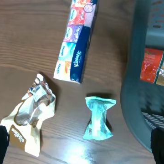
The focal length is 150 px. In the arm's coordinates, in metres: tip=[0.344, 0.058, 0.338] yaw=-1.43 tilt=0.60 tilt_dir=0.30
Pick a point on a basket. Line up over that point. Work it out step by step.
Basket: at (134, 91)
Spot straight below the gripper: (91, 110)
Error right in the image ≈ 0.055 m
Error up in the image ≈ 0.033 m
Image right, in the arm's axes = (cos(yaw), sin(yaw)) = (cos(-1.43), sin(-1.43)) = (0.140, -0.990)
Image up, in the arm's axes = (-sin(yaw), cos(yaw)) = (0.990, 0.140)
Move = error right × image right + error up × image up = 0.055 × (0.140, -0.990) + 0.033 × (0.990, 0.140) = (0.040, -0.050) m
Goal = tip + move = (0.344, 0.058) + (0.040, -0.050) = (0.384, 0.008) m
Distance to move = √(0.040² + (-0.050)²) = 0.064 m
Lined up to begin with (within 0.02 m)? 0.064 ≥ 0.02, so no
